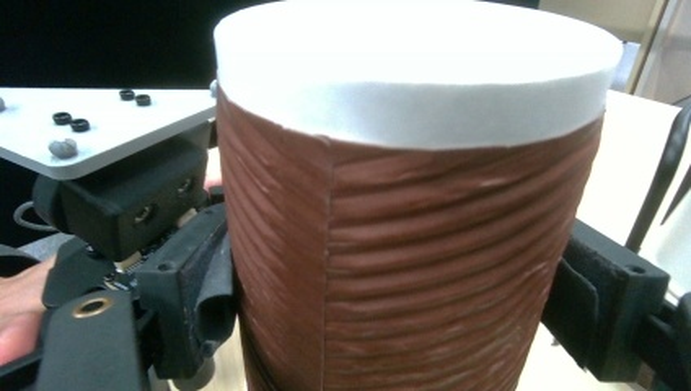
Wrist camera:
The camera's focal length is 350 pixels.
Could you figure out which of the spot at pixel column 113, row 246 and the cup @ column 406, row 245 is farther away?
Given the spot at pixel column 113, row 246 and the cup @ column 406, row 245, the farther one from the lens is the spot at pixel column 113, row 246.
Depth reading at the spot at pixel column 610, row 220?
In camera coordinates, the spot at pixel column 610, row 220 has a depth of 11 inches.
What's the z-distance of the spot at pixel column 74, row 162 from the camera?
In camera coordinates, the spot at pixel column 74, row 162 has a depth of 4 inches.
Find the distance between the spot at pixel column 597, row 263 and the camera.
Seen from the camera, the spot at pixel column 597, row 263 lies at a depth of 3 inches.
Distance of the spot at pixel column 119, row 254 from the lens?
The range from the camera to the spot at pixel column 119, row 254 is 5 inches.
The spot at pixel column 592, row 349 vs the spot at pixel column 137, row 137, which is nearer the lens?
When the spot at pixel column 592, row 349 and the spot at pixel column 137, row 137 are compared by distance to the camera, the closer is the spot at pixel column 592, row 349.
